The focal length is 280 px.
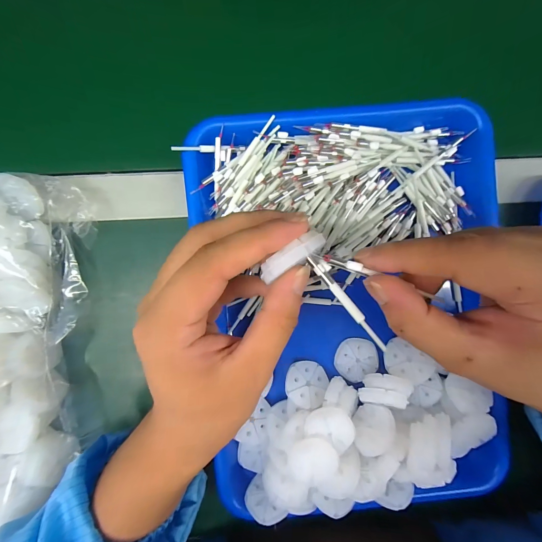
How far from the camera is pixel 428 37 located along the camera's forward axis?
60.3 cm

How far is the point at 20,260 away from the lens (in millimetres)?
214

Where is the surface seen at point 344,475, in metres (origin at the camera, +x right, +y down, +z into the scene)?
(0.057, 0.158, 0.218)

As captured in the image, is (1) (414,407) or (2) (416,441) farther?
(1) (414,407)

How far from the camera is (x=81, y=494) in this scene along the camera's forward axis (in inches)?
6.94

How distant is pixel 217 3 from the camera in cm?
64.9

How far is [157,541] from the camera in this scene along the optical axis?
0.192 metres

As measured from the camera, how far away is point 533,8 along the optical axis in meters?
0.470

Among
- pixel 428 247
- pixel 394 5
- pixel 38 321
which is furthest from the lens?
pixel 394 5

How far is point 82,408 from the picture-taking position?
0.249 metres

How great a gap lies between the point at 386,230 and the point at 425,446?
168 mm

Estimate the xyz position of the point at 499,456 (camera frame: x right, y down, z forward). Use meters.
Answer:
(0.195, 0.159, 0.240)

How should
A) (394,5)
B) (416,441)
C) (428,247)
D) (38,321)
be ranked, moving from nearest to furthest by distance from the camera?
(428,247) → (416,441) → (38,321) → (394,5)

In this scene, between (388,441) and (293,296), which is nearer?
(293,296)

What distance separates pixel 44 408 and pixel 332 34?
2.880ft

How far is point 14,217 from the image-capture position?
0.221m

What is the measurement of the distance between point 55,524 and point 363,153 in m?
0.331

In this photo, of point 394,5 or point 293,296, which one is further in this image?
point 394,5

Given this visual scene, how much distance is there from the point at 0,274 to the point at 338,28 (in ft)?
2.680

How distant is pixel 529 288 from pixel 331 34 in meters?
0.807

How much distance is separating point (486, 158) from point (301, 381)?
0.786ft

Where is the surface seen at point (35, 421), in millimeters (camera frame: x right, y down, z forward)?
(-188, 120, 224)

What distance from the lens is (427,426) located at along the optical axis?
8.35 inches
